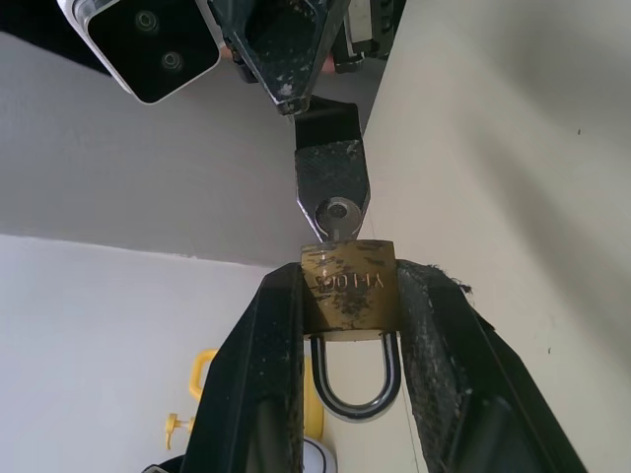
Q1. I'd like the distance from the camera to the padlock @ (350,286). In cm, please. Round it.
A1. 9 cm

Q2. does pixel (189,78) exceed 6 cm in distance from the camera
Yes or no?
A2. Yes

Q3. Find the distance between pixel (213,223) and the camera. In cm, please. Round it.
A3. 83 cm

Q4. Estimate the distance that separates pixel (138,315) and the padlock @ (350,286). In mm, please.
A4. 839 mm

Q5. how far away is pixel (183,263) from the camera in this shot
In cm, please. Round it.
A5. 91 cm

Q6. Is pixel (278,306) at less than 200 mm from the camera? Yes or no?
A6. Yes

